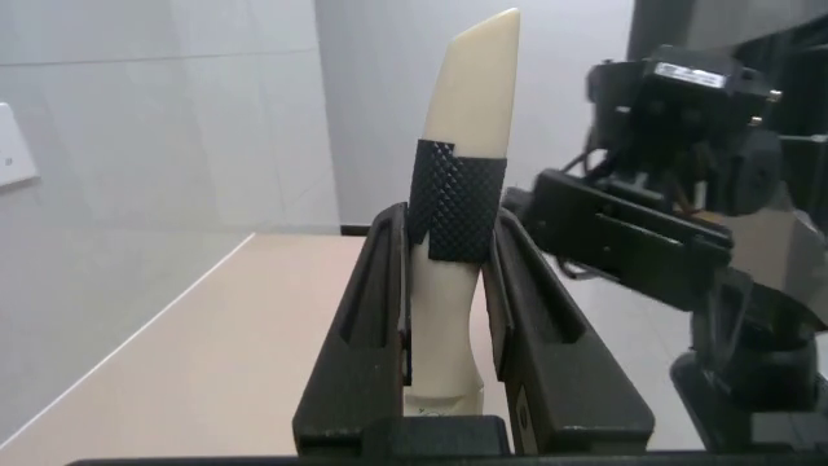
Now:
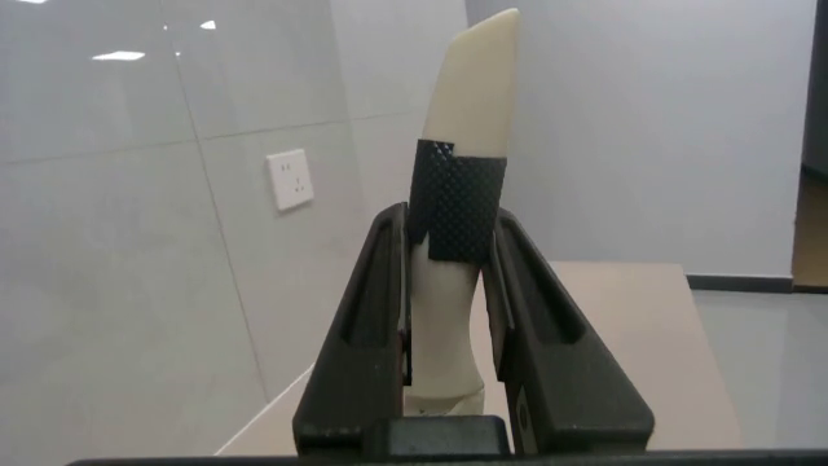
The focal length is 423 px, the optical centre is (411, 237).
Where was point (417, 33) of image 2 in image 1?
out of view
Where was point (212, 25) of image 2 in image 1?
out of view
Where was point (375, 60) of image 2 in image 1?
out of view
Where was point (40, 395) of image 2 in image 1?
out of view
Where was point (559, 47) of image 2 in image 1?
out of view
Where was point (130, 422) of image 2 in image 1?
out of view
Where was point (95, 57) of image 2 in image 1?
out of view
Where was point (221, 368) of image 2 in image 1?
out of view
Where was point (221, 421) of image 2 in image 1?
out of view
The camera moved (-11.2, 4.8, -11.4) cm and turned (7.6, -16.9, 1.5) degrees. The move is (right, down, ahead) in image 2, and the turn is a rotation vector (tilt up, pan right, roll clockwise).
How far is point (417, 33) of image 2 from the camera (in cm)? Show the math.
Match in image 1: out of view, so can't triangulate
Depth by eye ≈ 102.3 cm
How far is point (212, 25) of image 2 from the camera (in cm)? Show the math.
Match in image 1: out of view, so can't triangulate
Depth by eye ≈ 49.6 cm
